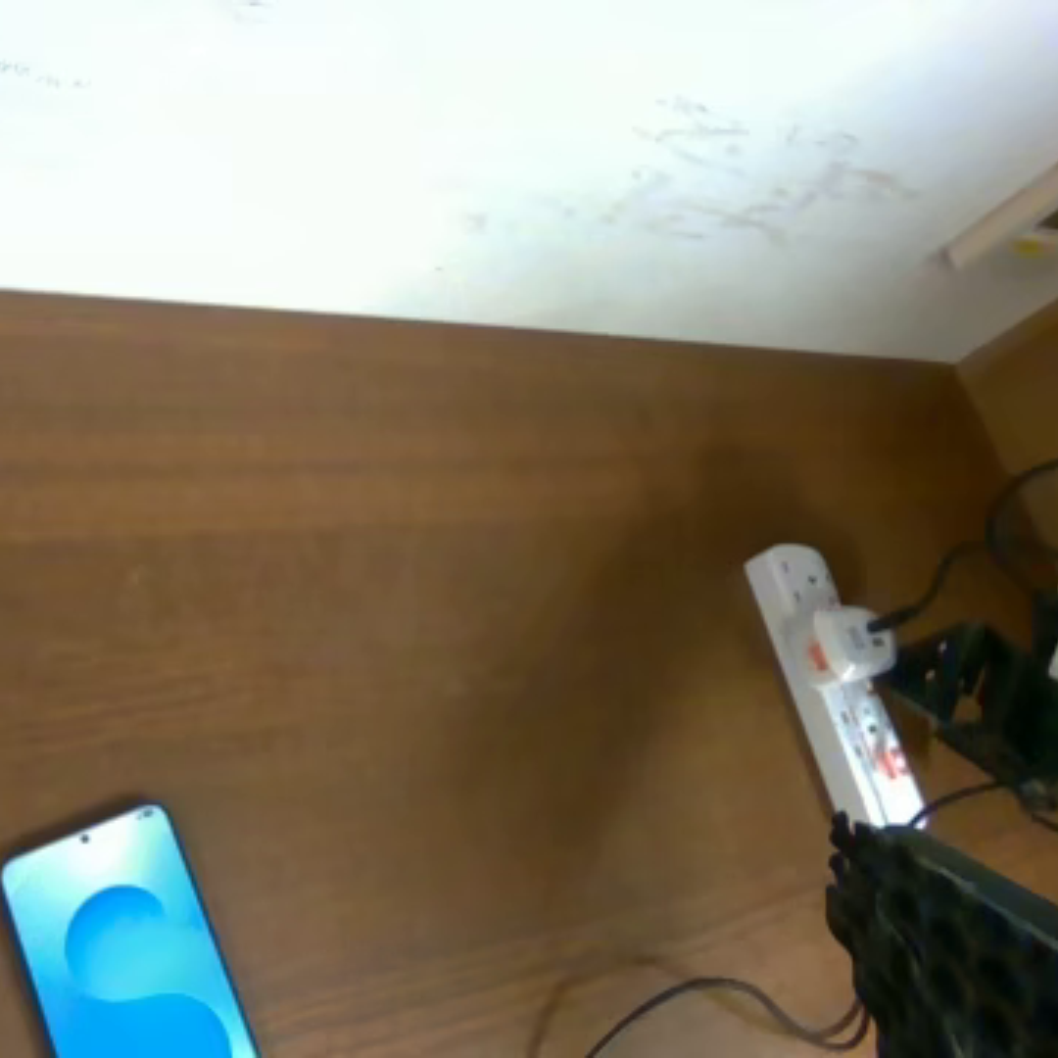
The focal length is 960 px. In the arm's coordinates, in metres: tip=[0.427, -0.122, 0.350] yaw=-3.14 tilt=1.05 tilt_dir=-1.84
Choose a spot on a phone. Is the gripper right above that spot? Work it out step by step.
Phone: pixel (136, 997)
Where the gripper would land: (29, 1026)
Offset right in the picture ≈ 0.040 m
Offset up in the picture ≈ 0.011 m
Picture right, in the arm's axes = (cos(yaw), sin(yaw)) = (cos(-3.14), sin(-3.14)) = (-1.000, -0.002)
Picture up, in the arm's axes = (-sin(yaw), cos(yaw)) = (0.002, -1.000)
Move = offset right × picture right + offset up × picture up = 0.040 × (-1.000, -0.002) + 0.011 × (0.002, -1.000) = (-0.040, -0.011) m
New position = tip + move = (0.427, -0.122) + (-0.040, -0.011) = (0.387, -0.133) m
Distance to move = √((-0.040)² + (-0.011)²) = 0.041 m
Lined up (within 0.02 m)? 0.041 ≥ 0.02, so no
